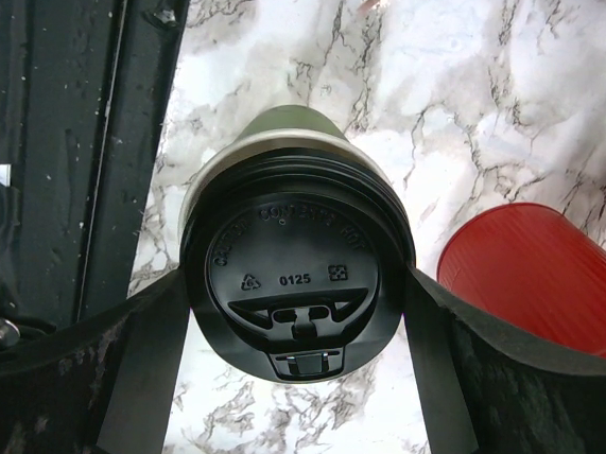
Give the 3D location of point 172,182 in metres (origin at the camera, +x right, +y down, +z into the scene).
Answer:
(-0.085, -0.029, 0.273)

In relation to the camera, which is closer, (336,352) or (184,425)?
(336,352)

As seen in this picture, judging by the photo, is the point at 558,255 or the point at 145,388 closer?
the point at 145,388

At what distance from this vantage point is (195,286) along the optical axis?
144 mm

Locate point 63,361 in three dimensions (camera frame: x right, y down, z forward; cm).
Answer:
(-4.2, 2.3, 7.4)

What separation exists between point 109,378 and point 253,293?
0.206ft

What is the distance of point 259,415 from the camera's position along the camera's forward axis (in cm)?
38.4

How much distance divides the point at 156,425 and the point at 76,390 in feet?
0.145

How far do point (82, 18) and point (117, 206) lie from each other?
115 mm

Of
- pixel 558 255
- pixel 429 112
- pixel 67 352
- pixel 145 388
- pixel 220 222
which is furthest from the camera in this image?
pixel 429 112

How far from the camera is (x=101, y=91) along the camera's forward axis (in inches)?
9.72

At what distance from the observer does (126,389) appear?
96 mm

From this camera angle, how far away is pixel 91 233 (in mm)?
293

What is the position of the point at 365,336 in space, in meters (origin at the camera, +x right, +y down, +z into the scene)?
(0.023, 0.040, 0.151)

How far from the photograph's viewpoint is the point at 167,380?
121 mm

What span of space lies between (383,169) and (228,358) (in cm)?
16.5

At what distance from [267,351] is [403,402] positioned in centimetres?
27.7

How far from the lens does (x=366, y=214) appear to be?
0.432ft

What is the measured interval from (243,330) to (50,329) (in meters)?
0.252

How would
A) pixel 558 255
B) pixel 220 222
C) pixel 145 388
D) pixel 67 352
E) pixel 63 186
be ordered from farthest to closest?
1. pixel 63 186
2. pixel 558 255
3. pixel 220 222
4. pixel 145 388
5. pixel 67 352

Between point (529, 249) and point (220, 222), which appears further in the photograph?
point (529, 249)

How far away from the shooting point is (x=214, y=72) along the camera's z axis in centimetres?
24.0

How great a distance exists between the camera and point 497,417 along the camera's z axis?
7.1cm
